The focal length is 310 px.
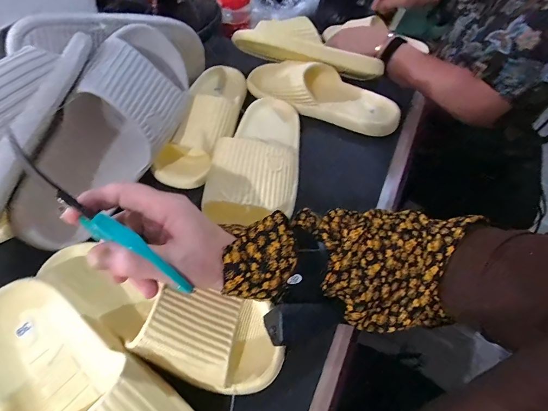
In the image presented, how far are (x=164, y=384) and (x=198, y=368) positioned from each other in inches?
1.32

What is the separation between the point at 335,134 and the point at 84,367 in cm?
40.8

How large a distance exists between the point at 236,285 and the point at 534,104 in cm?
64.2

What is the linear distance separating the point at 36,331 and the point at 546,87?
2.433 ft

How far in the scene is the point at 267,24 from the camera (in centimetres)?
47.3

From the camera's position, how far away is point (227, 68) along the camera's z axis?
53.0 centimetres

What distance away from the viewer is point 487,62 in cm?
49.1

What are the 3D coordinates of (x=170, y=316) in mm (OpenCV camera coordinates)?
(-83, 90, 250)

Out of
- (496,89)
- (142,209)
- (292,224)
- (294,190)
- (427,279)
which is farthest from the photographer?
(496,89)

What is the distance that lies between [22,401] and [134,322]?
91 millimetres

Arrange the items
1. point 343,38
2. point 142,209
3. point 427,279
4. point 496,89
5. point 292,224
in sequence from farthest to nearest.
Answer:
1. point 343,38
2. point 496,89
3. point 292,224
4. point 427,279
5. point 142,209

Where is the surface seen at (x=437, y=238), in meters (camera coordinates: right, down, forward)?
(0.149, 0.030, 0.282)

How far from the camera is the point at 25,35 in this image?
31.8 cm

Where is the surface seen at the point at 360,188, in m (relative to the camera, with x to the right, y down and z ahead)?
(0.120, -0.024, 0.432)

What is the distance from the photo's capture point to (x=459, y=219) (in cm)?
29.2

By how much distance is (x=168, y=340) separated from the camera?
0.798 ft

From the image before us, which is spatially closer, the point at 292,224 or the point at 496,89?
the point at 292,224

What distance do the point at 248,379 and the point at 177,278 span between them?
12.2 cm

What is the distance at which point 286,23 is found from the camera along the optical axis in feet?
1.534

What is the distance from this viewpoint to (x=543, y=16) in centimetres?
44.5

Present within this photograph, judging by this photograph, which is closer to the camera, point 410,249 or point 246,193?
point 410,249

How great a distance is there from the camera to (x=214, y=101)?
0.413m

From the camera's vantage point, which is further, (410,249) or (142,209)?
(410,249)
